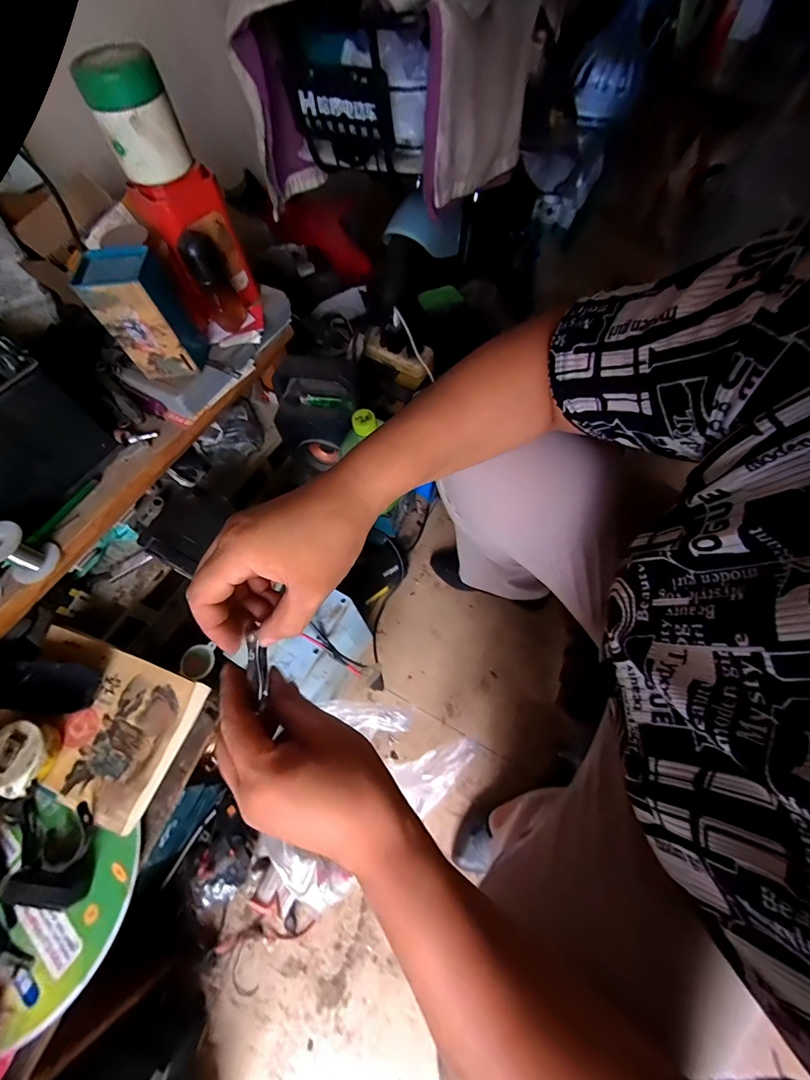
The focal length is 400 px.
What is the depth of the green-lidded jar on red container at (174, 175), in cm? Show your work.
Opposite edges: (95, 46), (244, 336)
Actual size ≈ 38.0 cm
Apparent size = √((244 - 95)² + (336 - 46)²) = 326 px
Depth = focal length · actual size / apparent size = 400 · 38.0 / 326 = 46.6 cm
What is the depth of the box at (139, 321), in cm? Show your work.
Opposite edges: (96, 249), (196, 373)
Actual size ≈ 18.9 cm
Apparent size = √((196 - 96)² + (373 - 249)²) = 159 px
Depth = focal length · actual size / apparent size = 400 · 18.9 / 159 = 47.5 cm
